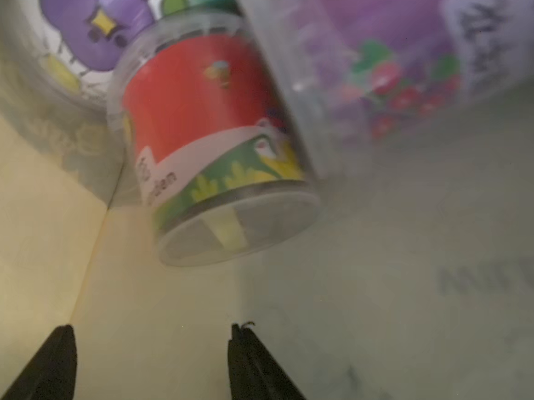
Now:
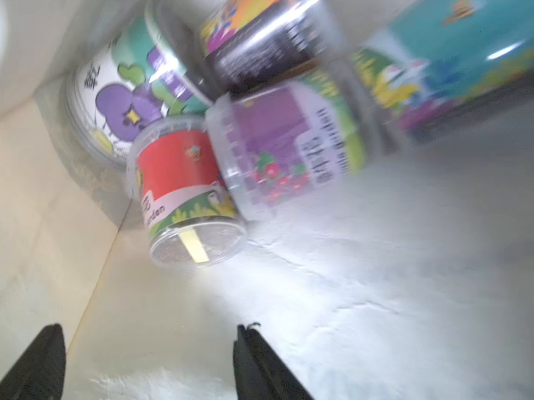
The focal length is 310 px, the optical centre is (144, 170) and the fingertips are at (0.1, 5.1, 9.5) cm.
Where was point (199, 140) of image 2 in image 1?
[226, 49]
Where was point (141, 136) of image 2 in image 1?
[124, 58]
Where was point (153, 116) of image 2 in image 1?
[139, 18]
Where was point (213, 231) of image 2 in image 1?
[266, 208]
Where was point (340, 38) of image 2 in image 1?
out of view
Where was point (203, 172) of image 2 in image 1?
[239, 105]
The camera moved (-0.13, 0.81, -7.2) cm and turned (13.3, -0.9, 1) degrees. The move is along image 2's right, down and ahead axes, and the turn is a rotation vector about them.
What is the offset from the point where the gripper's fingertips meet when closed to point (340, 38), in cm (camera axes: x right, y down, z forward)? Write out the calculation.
Match in image 1: out of view, so can't triangulate
Estimated depth ≈ 14.9 cm
Right of the camera ≈ 9.4 cm
Down from the camera ≈ -5.9 cm
Offset = (right, down, depth) - fingertips = (9.4, -5.9, 14.9) - (0.1, 5.1, 9.5) = (9.3, -11.0, 5.4) cm
If I closed now, would that point be between the fingertips? no
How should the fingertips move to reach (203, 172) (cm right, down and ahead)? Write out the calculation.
Match in image 1: (239, 105)
Lens distortion: small
With the camera's turn undone = (239, 105) rotated by (-13.3, 0.9, -1) degrees = (242, 176)
Parallax in x = 242 - 203 = 39 px
Pixels from centre = 242 - 144 = 98 px
Depth = (focal length · move right - pixels from centre · move ahead) / parallax = (310 · (-0.13) - 98 · (-7.2)) / 39 = (-40.3 - (-705.6)) / 39 = 665.3 / 39 = 17.1 cm
Right of the camera = (x - centre x) · depth / focal length = (203 - 144) · 17.1 / 310 = 3.3 cm
Down from the camera = (y - centre y) · depth / focal length = (172 - 170) · 17.1 / 310 = 0.1 cm
Offset = (right, down, depth) - fingertips = (3.3, 0.1, 17.1) - (0.1, 5.1, 9.5) = (3.2, -5.0, 7.6) cm
If I closed now, would that point be between the fingertips? no
